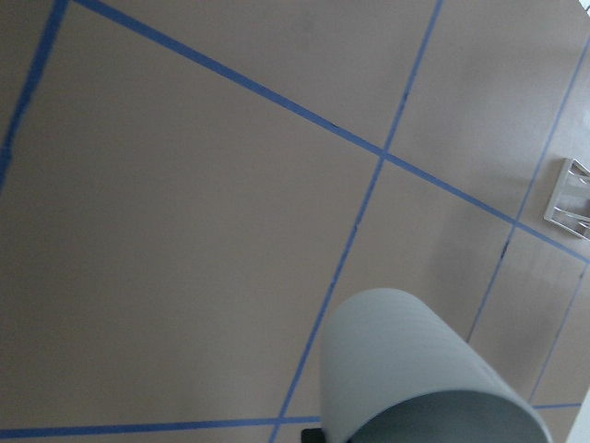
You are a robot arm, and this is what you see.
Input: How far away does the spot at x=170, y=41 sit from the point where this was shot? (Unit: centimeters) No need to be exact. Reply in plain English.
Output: About 40 cm.
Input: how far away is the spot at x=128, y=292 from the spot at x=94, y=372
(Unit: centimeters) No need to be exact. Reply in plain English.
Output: Roughly 9 cm.
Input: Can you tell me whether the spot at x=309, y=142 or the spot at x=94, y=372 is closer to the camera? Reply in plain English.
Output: Looks like the spot at x=94, y=372.
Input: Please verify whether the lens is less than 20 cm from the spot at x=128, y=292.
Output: Nope.
